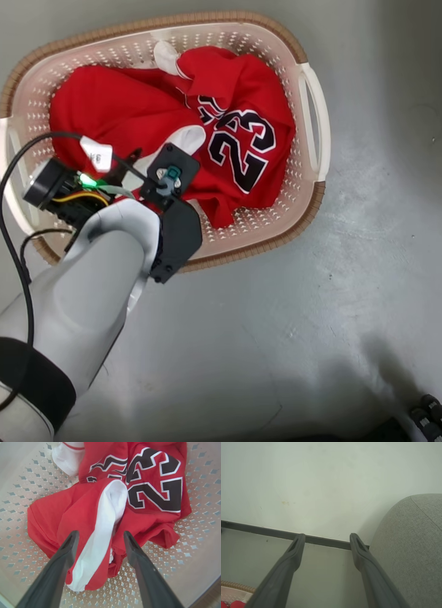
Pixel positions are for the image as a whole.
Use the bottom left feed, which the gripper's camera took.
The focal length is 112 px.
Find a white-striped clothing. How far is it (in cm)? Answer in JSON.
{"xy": [81, 510], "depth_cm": 12.7}
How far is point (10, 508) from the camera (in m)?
0.144
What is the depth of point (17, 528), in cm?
16.9
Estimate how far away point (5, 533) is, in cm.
15.0
